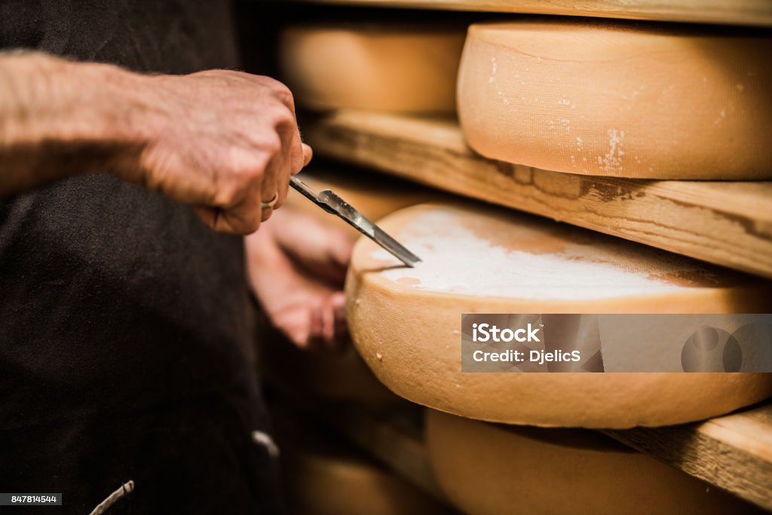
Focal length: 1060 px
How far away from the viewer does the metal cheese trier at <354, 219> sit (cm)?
70.3cm

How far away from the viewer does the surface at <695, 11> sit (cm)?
61.9cm

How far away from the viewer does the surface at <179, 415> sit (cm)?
80.0cm

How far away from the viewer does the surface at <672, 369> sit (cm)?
63.8cm

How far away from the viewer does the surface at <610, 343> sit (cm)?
63.4cm

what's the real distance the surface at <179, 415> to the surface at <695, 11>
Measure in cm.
46.5cm

